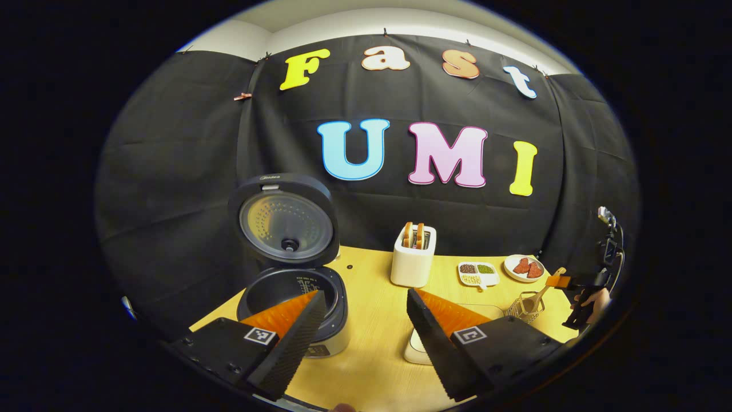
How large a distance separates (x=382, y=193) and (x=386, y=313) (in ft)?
1.798

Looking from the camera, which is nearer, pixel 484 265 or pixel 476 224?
pixel 484 265

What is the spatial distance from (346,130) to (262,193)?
0.607m

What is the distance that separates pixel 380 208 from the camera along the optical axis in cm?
80.9

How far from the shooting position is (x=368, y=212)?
2.698 ft

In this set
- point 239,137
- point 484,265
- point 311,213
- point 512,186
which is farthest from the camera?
point 239,137

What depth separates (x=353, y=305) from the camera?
0.465 metres

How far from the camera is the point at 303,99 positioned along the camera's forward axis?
2.440ft

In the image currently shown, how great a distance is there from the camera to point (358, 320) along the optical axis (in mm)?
406

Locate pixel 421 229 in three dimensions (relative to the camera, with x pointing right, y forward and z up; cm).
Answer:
(17.5, 55.4, -6.9)

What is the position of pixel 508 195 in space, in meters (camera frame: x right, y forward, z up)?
(0.664, 0.661, 0.073)

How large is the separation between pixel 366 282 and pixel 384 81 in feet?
3.183

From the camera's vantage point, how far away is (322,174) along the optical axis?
0.822 m

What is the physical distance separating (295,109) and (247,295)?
0.940 meters

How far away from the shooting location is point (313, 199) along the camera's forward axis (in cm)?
31.1

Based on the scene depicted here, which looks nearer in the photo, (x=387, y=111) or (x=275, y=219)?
(x=275, y=219)

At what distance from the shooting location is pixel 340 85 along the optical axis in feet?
2.288

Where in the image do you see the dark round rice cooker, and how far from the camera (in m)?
(291, 292), 0.411 m

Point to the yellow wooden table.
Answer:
(372, 355)
